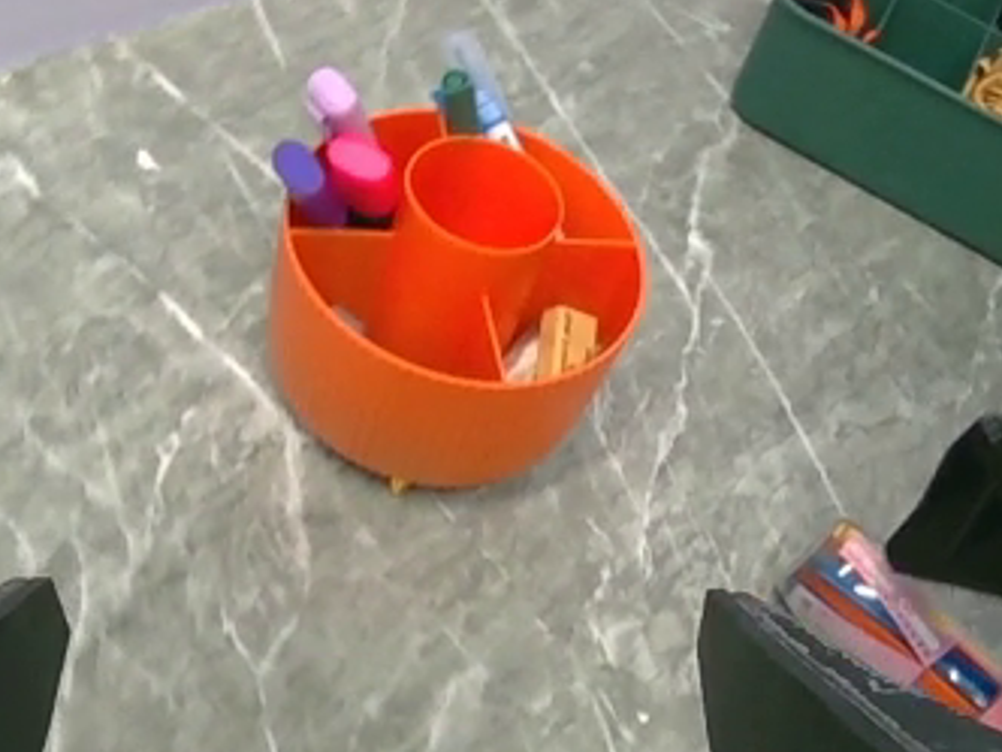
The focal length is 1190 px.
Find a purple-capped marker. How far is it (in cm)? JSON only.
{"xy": [297, 170], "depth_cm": 43.5}
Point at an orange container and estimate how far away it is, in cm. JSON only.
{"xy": [399, 321], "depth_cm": 48.0}
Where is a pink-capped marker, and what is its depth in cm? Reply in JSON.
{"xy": [339, 110], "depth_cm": 44.2}
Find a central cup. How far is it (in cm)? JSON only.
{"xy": [478, 215], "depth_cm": 48.8}
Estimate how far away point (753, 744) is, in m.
0.13
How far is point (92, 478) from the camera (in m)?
0.49
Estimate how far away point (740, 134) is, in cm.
70.5
